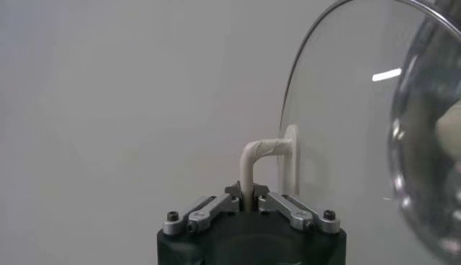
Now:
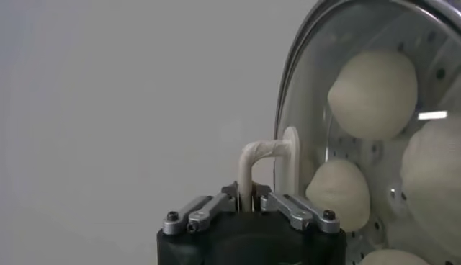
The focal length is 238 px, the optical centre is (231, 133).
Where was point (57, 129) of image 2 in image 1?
[178, 72]
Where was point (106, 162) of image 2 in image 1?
[211, 106]
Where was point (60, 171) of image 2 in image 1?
[173, 106]
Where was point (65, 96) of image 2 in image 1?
[189, 45]
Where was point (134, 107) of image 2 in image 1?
[243, 63]
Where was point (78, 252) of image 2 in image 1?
[174, 178]
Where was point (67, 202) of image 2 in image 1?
[173, 134]
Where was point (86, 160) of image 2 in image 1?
[195, 101]
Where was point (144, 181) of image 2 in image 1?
[240, 128]
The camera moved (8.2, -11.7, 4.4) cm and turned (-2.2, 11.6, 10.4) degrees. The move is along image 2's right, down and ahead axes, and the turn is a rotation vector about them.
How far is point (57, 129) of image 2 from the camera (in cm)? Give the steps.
Same point in image 1: (178, 72)
Lens distortion: small
Without the rotation = (178, 72) rotated by (2.2, -11.6, -10.4) degrees = (111, 73)
Disparity in y = 73 - 129 = -56 px
Pixels from centre = 73 - 133 = -60 px
Depth = (focal length * move down - pixels from centre * move ahead) / disparity = (238 * (-11.7) - (-60) * 4.4) / (-56) = (-2784.6 - (-264)) / (-56) = -2520.6 / (-56) = 45.0 cm
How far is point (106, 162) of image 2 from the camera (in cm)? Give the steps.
Same point in image 1: (211, 106)
Lens distortion: small
Without the rotation = (211, 106) rotated by (2.2, -11.6, -10.4) degrees = (155, 104)
Disparity in y = 104 - 162 = -58 px
Pixels from centre = 104 - 133 = -29 px
Depth = (focal length * move down - pixels from centre * move ahead) / disparity = (238 * (-11.7) - (-29) * 4.4) / (-58) = (-2784.6 - (-127.6)) / (-58) = -2657 / (-58) = 45.8 cm
